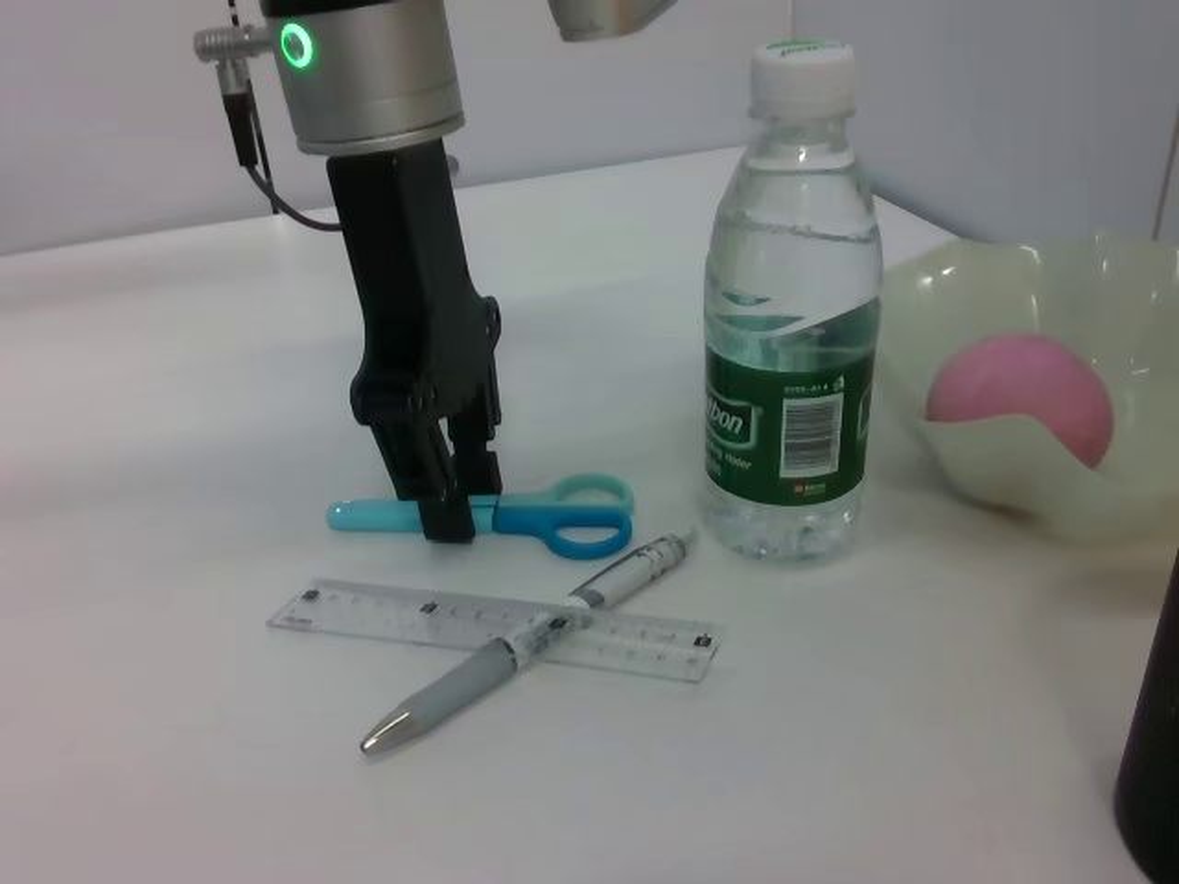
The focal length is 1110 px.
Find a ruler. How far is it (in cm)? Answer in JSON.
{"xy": [599, 639], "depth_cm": 38.3}
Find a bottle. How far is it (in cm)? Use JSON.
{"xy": [793, 277], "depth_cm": 36.1}
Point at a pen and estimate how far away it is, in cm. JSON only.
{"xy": [501, 658], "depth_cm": 36.6}
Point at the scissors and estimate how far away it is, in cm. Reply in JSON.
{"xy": [542, 514], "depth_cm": 44.3}
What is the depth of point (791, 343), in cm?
36.8
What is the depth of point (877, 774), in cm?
32.8
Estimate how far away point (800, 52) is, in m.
0.340
